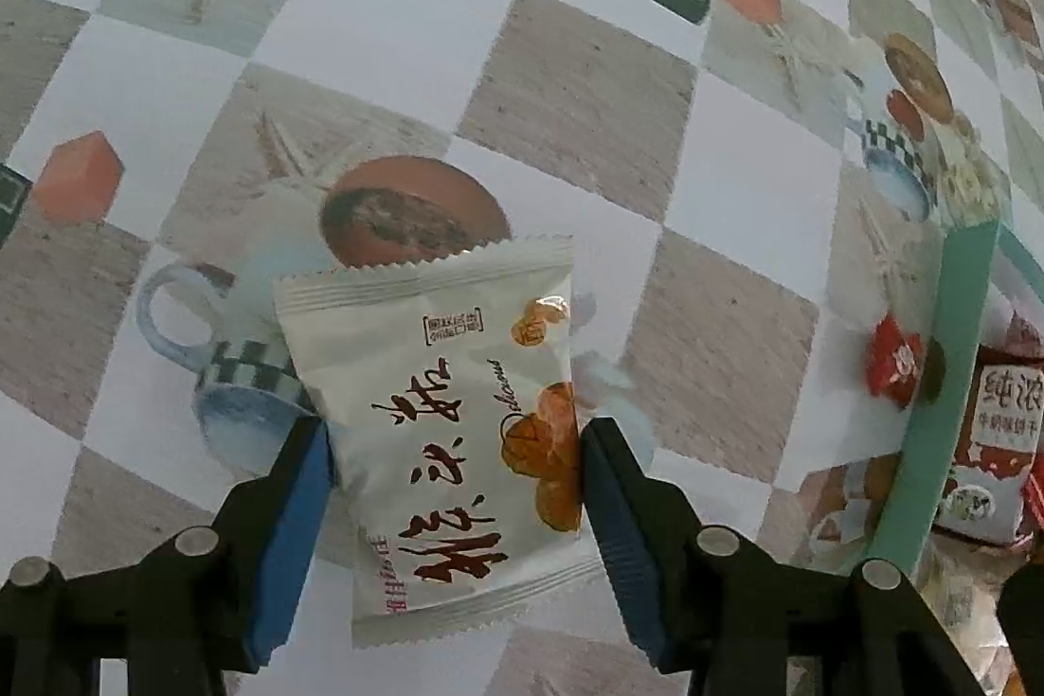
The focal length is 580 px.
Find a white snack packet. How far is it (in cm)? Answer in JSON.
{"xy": [454, 447], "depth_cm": 11.6}
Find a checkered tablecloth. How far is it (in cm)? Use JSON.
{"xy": [605, 87], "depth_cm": 16.9}
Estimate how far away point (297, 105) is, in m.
0.16
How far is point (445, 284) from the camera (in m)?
0.12
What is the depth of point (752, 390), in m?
0.16
